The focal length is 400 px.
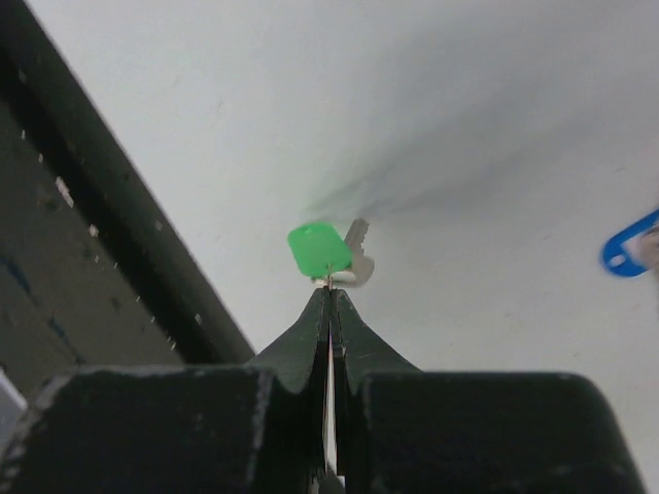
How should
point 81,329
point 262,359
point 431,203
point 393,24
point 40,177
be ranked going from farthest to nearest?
point 81,329, point 40,177, point 431,203, point 393,24, point 262,359

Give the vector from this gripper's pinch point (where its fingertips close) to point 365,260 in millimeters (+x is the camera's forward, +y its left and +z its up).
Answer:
(45, -16, 11)

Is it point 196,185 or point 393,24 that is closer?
point 393,24

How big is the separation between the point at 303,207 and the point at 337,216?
17 mm

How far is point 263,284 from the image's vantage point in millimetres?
216

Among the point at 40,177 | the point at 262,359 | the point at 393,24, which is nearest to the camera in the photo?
the point at 262,359

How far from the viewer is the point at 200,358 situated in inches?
9.52

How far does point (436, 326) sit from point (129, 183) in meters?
0.18

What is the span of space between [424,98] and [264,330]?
14.6 centimetres

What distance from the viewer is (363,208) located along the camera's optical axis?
195 mm

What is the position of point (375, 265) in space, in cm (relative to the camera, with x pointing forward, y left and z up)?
(20.3, -2.1, -0.8)

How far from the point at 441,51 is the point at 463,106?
0.03m

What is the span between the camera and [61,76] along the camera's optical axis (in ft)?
0.65

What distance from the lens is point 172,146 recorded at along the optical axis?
0.20 m

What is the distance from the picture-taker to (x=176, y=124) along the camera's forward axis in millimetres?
194

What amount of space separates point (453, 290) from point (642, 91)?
115mm

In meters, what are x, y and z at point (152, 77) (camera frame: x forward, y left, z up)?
(0.188, 0.085, 0.081)

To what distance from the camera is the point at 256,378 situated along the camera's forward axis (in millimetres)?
34

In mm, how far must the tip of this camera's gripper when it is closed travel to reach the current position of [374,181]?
66

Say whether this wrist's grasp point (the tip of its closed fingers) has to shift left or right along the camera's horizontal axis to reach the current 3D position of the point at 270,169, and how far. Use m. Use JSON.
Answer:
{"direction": "left", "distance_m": 0.030}

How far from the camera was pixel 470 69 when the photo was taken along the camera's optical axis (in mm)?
169

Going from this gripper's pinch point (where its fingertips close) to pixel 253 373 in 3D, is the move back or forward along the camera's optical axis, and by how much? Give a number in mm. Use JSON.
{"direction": "back", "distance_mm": 115}

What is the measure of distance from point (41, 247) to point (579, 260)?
0.28m

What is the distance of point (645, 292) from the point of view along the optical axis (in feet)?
0.62

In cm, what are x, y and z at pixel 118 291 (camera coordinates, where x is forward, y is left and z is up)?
(22.8, 12.3, -2.4)

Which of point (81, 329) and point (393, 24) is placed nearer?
point (393, 24)

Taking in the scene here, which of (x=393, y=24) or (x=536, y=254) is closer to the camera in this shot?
(x=393, y=24)
